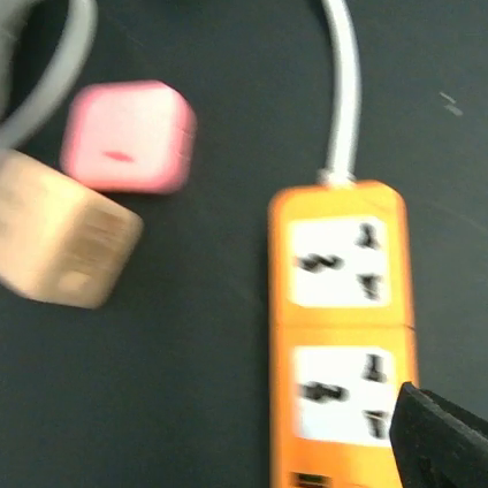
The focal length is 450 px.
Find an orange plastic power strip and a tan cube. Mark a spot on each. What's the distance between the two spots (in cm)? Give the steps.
Orange plastic power strip: at (343, 359), depth ≈ 16.8 cm
Tan cube: at (52, 238), depth ≈ 19.9 cm
Difference in the image plane ≈ 12.7 cm
Depth difference = 19.9 - 16.8 = 3.1 cm
Total distance = √(difference in the image plane² + depth difference²) = √(12.7² + 3.1²) = 13.1 cm
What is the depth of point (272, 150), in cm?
22.8
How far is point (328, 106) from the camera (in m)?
0.221
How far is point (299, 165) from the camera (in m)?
0.221
